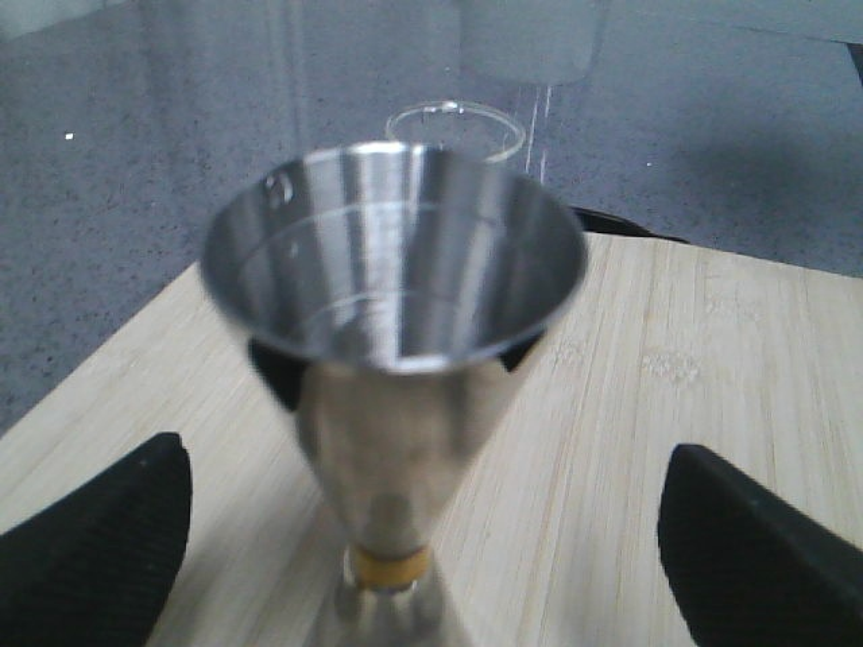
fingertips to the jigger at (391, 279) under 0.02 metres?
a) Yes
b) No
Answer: b) No
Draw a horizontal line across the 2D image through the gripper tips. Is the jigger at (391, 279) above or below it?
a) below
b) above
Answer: b) above
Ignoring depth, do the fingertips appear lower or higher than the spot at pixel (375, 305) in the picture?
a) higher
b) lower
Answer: b) lower
